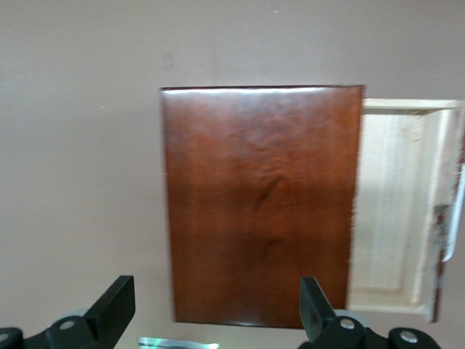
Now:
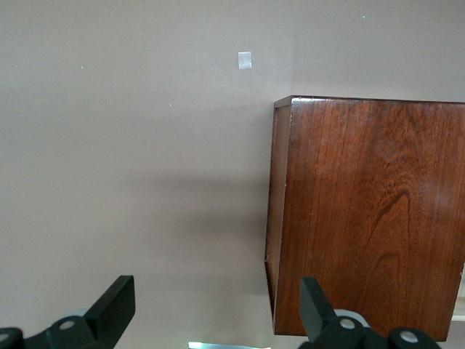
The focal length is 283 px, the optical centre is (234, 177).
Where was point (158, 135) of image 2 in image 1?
[94, 136]
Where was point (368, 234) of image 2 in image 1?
[250, 220]
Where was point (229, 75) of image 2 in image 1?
[153, 76]
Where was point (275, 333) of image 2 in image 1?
[177, 320]
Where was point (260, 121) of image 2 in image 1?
hidden
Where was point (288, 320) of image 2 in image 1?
[188, 307]
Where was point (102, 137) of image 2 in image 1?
[45, 139]
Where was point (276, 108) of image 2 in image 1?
hidden
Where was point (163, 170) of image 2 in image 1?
[101, 169]
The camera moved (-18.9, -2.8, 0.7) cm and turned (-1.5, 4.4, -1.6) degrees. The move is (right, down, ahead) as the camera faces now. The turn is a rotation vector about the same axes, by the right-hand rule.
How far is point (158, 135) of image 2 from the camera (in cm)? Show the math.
In image 1: (94, 136)
Lens distortion: small
Without the rotation = (94, 136) rotated by (1.5, -4.4, 1.6) degrees = (67, 122)
Parallax in x = 67 - 158 = -91 px
Pixels from centre = 67 - 234 = -167 px
Depth = (focal length * move right - pixels from centre * move ahead) / parallax = (283 * (-18.9) - (-167) * 0.7) / (-91) = (-5348.7 - (-116.9)) / (-91) = -5231.8 / (-91) = 57.5 cm
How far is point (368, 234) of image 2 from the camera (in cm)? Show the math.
In image 1: (250, 220)
Lens distortion: small
Without the rotation = (250, 220) rotated by (1.5, -4.4, 1.6) degrees = (227, 213)
Parallax in x = 227 - 368 = -141 px
Pixels from centre = 227 - 234 = -7 px
Depth = (focal length * move right - pixels from centre * move ahead) / parallax = (283 * (-18.9) - (-7) * 0.7) / (-141) = (-5348.7 - (-4.9)) / (-141) = -5343.8 / (-141) = 37.9 cm
